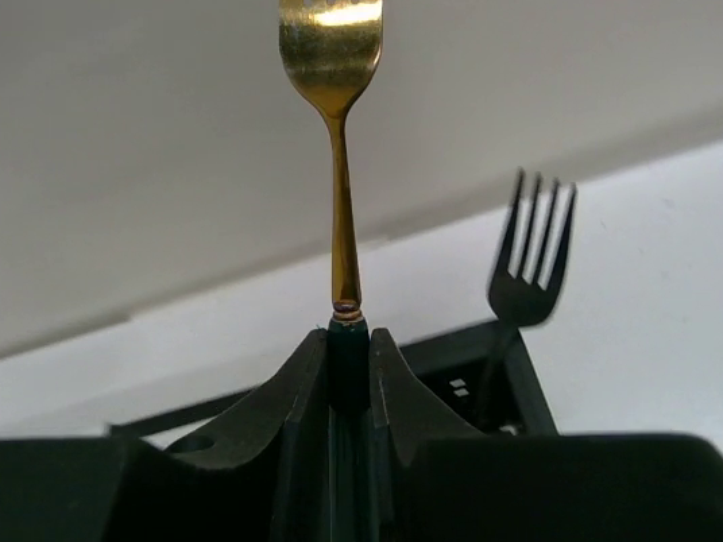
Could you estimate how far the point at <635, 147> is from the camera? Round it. 0.38 metres
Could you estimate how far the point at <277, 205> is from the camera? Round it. 0.37 metres
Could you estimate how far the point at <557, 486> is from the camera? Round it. 0.03 metres
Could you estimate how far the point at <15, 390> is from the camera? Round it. 0.44 metres
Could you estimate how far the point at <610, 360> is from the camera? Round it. 0.32 metres
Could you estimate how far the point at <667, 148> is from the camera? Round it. 0.38 metres
